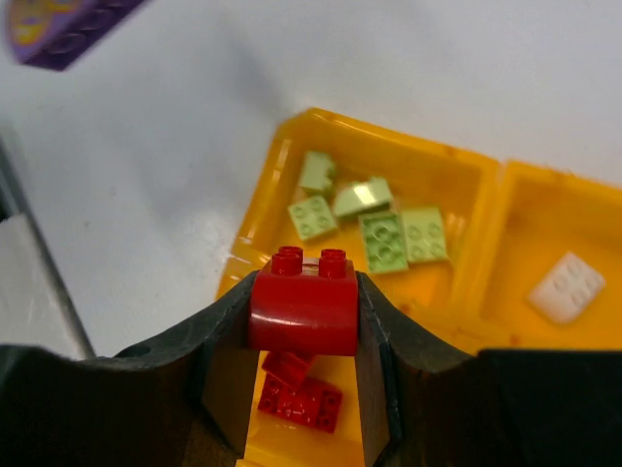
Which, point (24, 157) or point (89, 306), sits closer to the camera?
point (89, 306)

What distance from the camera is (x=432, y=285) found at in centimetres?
32.6

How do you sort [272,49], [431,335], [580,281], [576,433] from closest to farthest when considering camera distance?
[576,433], [431,335], [580,281], [272,49]

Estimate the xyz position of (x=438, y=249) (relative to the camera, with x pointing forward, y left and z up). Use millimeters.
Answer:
(311, -102, -13)

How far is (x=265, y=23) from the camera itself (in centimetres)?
39.6

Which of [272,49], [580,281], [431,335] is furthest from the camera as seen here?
[272,49]

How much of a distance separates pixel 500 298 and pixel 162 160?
333 millimetres

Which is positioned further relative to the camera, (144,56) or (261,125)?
(144,56)

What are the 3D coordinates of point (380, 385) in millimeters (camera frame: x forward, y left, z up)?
(69, -12, -27)

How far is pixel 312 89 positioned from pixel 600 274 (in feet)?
0.963

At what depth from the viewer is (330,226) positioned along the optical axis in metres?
0.327

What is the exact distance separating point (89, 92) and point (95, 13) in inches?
12.03

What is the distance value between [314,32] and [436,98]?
0.453 ft

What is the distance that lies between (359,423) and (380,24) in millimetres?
365

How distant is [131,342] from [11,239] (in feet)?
0.538

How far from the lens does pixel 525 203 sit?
267 mm

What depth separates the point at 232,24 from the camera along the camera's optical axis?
0.401 m

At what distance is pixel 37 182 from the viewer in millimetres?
400

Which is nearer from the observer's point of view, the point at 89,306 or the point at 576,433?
the point at 576,433

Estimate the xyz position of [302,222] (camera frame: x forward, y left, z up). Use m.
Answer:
(0.331, 0.007, 0.010)

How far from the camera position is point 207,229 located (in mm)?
366

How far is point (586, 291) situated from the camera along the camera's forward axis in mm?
291

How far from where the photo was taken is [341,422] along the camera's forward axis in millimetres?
317
